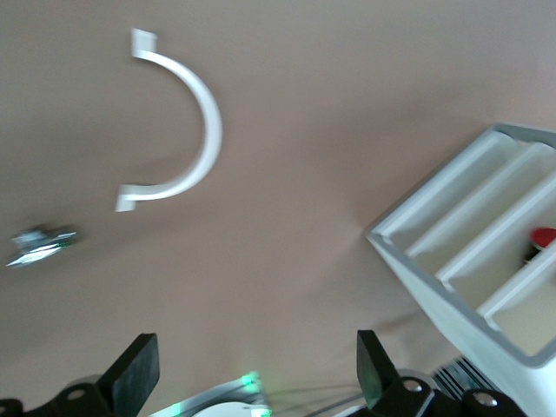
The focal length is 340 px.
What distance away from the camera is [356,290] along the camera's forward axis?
23.77 inches

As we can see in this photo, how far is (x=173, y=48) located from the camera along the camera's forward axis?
0.357m

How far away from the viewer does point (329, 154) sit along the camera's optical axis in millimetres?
471

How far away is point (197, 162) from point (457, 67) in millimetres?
389

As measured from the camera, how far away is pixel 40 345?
17.78 inches

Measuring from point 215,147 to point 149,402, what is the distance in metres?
0.448

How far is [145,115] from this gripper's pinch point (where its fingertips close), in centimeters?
30.7

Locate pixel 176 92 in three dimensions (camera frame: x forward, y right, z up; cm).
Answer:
(37.6, -11.7, 13.5)

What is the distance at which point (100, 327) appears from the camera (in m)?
0.469

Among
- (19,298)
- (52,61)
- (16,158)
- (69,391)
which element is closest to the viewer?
(69,391)

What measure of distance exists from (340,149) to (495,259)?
9.73 inches

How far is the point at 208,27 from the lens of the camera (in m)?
0.360

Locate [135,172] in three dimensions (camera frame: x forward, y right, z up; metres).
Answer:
(0.398, -0.173, 0.047)

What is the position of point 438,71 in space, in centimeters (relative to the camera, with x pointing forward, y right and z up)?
(47.0, 22.2, 19.8)

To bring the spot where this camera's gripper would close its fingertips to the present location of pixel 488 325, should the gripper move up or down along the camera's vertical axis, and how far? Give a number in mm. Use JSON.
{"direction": "down", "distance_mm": 68}

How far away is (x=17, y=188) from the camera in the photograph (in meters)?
0.365

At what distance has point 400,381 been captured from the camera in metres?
0.107

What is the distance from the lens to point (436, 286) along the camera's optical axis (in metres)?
0.435

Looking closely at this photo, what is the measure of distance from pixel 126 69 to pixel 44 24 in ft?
0.248

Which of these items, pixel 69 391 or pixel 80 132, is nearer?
pixel 69 391

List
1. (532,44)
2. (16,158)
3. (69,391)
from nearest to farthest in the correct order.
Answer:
1. (69,391)
2. (16,158)
3. (532,44)

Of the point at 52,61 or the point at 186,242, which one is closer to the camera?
the point at 52,61

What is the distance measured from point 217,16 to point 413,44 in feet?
0.844

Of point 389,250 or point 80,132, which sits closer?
point 80,132

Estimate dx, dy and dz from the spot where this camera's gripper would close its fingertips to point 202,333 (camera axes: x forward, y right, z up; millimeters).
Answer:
(368, -113, -130)

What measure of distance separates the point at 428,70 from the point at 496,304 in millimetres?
317

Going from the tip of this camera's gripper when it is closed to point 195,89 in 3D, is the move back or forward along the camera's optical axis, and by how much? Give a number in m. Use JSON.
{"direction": "forward", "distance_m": 0.203}
